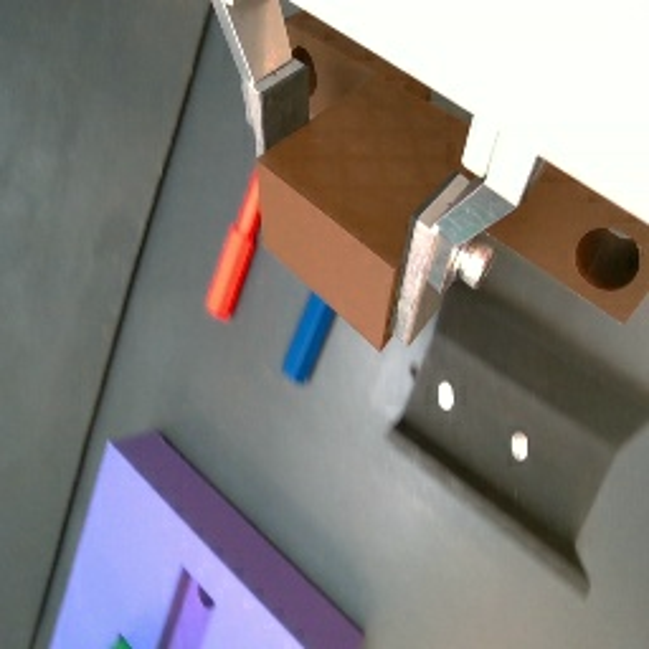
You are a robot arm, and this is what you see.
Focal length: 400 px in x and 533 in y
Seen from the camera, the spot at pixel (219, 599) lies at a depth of 285 mm.
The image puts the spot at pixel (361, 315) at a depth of 143 mm.
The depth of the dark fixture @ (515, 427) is 257 mm.
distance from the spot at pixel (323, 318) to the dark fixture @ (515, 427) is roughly 142 mm
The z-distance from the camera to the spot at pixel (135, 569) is 316 mm.
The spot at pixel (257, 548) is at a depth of 314 mm.
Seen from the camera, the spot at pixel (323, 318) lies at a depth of 298 mm.
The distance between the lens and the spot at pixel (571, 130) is 62 mm.
